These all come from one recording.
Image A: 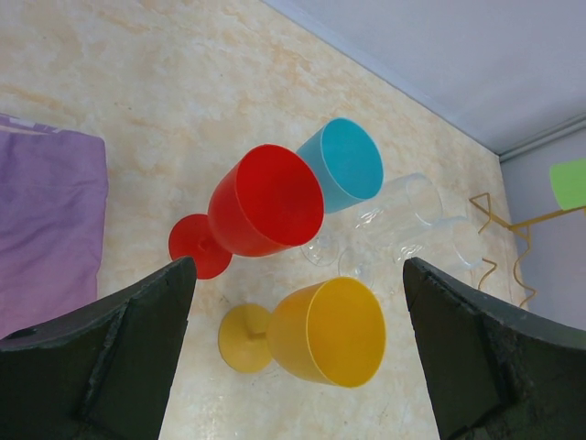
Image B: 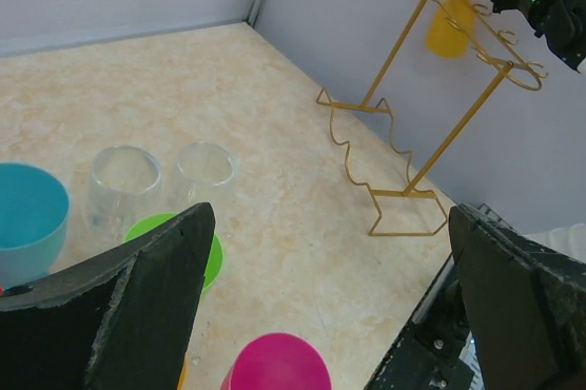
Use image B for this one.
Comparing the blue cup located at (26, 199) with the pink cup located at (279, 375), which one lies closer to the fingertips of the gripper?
The pink cup.

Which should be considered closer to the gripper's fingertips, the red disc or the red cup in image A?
The red cup.

